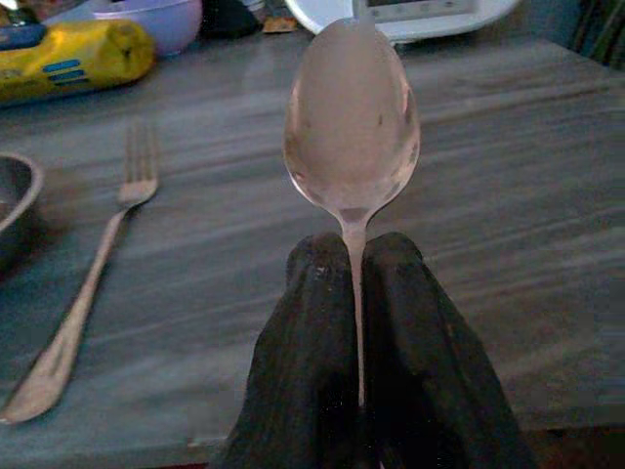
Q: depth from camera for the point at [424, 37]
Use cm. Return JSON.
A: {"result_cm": 40.6}
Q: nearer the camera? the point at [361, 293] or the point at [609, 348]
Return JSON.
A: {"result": "point at [361, 293]"}
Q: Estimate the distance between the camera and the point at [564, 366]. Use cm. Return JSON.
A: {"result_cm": 13.0}
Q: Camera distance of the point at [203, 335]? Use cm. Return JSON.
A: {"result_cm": 15.6}
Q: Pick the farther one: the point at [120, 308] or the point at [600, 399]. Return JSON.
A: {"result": "point at [120, 308]"}
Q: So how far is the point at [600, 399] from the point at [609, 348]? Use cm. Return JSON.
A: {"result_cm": 2.0}
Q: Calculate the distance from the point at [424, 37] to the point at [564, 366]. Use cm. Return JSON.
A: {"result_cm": 36.8}
